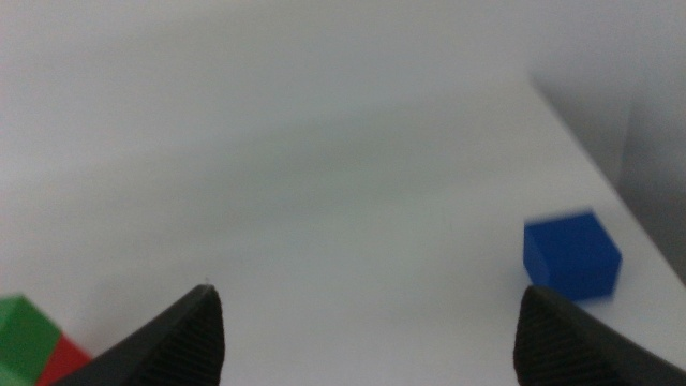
Question: To pass between the green cube near 29,333 and the blue cube near 572,256 without going around either, which side of the blue cube near 572,256 should the fingers skim past, right or left? Return JSON.
Answer: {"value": "left"}

Question: If the image is read out row by row starting from the top, is the green cube near 29,333 reached after the blue cube near 572,256? Return JSON.
Answer: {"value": "yes"}

Question: If the blue cube near 572,256 and the green cube near 29,333 are sorted by x with reverse=False, which ends up last, the green cube near 29,333 or the blue cube near 572,256? Return JSON.
Answer: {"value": "the blue cube"}

